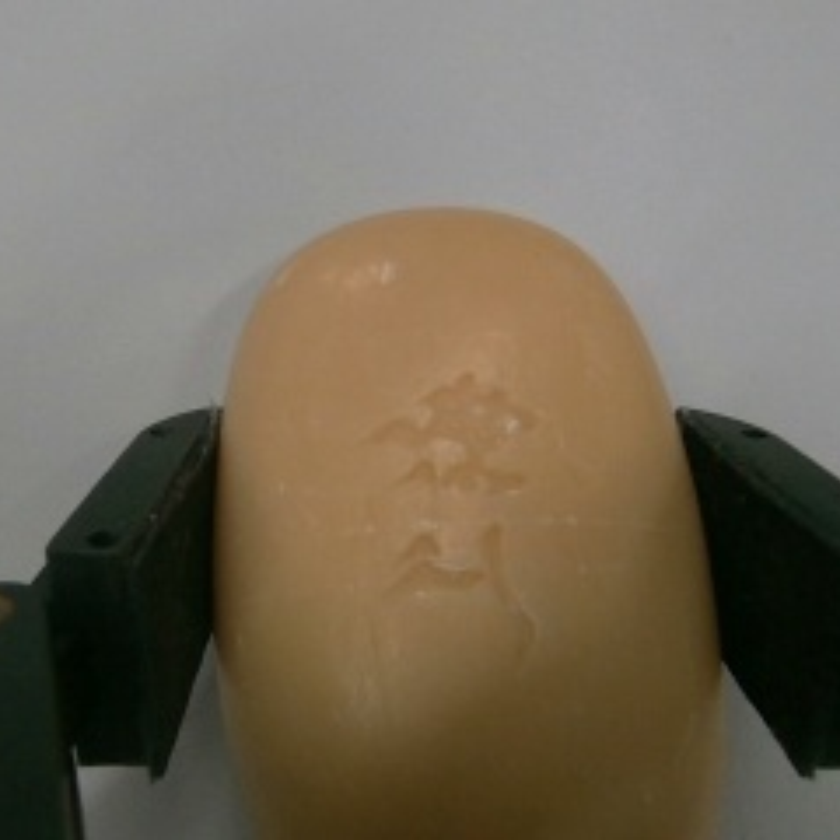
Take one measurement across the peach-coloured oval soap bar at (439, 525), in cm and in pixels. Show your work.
Actual size ≈ 5.1 cm
Edge pixels: (218, 525), (698, 525)
Size in pixels = 698 - 218 = 480 px
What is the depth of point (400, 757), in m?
0.07
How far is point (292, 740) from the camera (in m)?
0.07
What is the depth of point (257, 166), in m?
0.13
